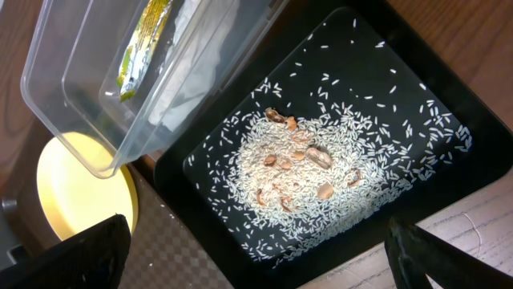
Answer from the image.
If the image were flipped top to bottom before planning, on which side, right or left, would the yellow plate at <82, 199> appear?
(1) right
(2) left
-> (2)
With the gripper at the image centre, which of its sides is less likely to bump the yellow plate at <82, 199>, right or left?
(1) left
(2) right
-> (2)
